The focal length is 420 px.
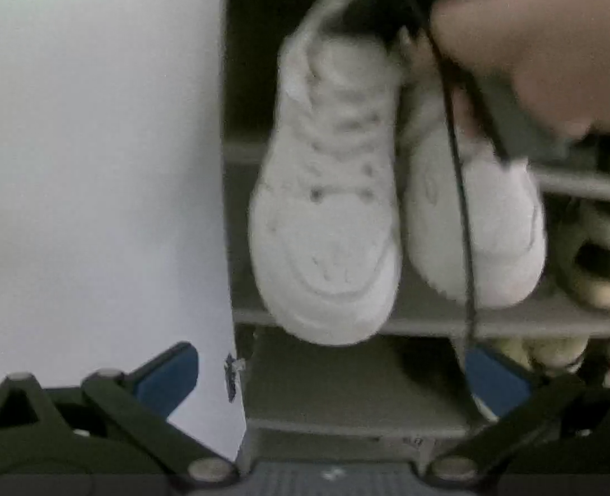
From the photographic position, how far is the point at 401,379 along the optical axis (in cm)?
61.1

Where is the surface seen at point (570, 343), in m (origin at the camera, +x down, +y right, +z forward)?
(0.125, 0.340, 0.448)

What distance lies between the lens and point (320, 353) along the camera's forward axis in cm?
66.9

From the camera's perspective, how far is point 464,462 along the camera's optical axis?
0.059 meters

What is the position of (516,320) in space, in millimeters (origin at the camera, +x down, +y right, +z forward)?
(85, 242, 430)

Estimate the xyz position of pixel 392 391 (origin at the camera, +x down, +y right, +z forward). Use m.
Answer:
(0.215, 0.129, 0.587)

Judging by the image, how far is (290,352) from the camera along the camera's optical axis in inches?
26.35

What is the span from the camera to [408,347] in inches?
26.54

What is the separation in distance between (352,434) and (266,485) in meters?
0.524

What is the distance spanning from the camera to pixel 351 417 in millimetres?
546

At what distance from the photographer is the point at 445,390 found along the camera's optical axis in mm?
578

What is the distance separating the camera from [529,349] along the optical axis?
48.1cm

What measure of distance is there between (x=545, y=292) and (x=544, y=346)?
0.235 feet

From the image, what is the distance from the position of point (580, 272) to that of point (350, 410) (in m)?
0.370

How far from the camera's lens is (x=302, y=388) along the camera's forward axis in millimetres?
596
